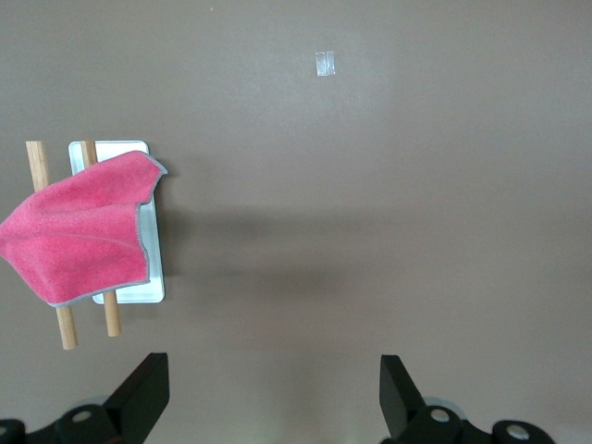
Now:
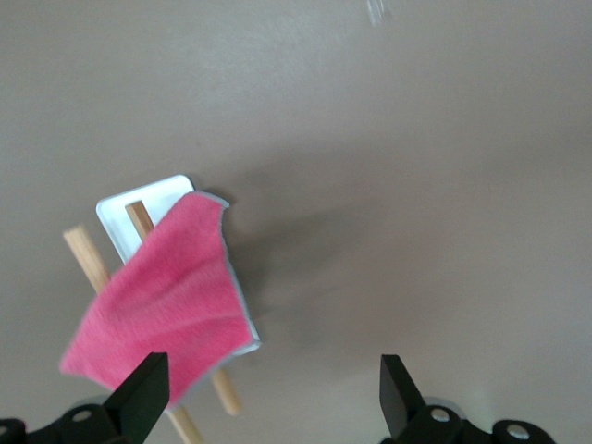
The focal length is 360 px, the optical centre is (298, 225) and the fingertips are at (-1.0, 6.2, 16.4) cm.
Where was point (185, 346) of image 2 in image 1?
[88, 259]
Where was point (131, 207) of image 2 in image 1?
[85, 141]
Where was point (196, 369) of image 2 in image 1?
[92, 283]
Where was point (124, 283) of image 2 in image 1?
[56, 191]
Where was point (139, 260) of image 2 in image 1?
[74, 180]
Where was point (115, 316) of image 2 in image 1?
[40, 211]
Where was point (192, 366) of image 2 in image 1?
[89, 279]
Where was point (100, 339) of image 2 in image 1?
[22, 224]
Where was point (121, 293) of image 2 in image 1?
[51, 198]
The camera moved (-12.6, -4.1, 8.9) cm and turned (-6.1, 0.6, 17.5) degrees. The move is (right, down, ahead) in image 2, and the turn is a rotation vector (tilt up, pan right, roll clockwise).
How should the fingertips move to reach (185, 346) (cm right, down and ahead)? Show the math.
In image 1: (88, 259)
Lens distortion: small
Without the rotation = (88, 259) rotated by (6.1, -0.6, -17.5) degrees = (100, 283)
Shift in x = 100 - 185 = -85 px
Pixels from centre = 100 - 298 = -198 px
Depth = (focal length × move right - pixels from centre × move ahead) / shift = (360 × (-12.6) - (-198) × 8.9) / (-85) = (-4536 - (-1762.2)) / (-85) = -2773.8 / (-85) = 32.6 cm
Right of the camera = (x - centre x) × depth / focal length = (185 - 298) × 32.6 / 360 = -10.2 cm
Down from the camera = (y - centre y) × depth / focal length = (346 - 225) × 32.6 / 360 = 11.0 cm
Offset = (right, down, depth) - fingertips = (-10.2, 11.0, 32.6) - (-1.0, 6.2, 16.4) = (-9.2, 4.8, 16.2) cm
If I closed now, would that point be between the fingertips? no
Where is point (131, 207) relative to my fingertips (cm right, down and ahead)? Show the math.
In image 1: (85, 141)
Lens distortion: small
Without the rotation = (85, 141) rotated by (6.1, -0.6, -17.5) degrees = (54, 171)
Shift in x = 54 - 131 = -77 px
Pixels from centre = 54 - 298 = -244 px
Depth = (focal length × move right - pixels from centre × move ahead) / shift = (360 × (-12.6) - (-244) × 8.9) / (-77) = (-4536 - (-2171.6)) / (-77) = -2364.4 / (-77) = 30.7 cm
Right of the camera = (x - centre x) × depth / focal length = (131 - 298) × 30.7 / 360 = -14.2 cm
Down from the camera = (y - centre y) × depth / focal length = (207 - 225) × 30.7 / 360 = -1.5 cm
Offset = (right, down, depth) - fingertips = (-14.2, -1.5, 30.7) - (-1.0, 6.2, 16.4) = (-13.2, -7.7, 14.3) cm
If I closed now, would that point be between the fingertips? no
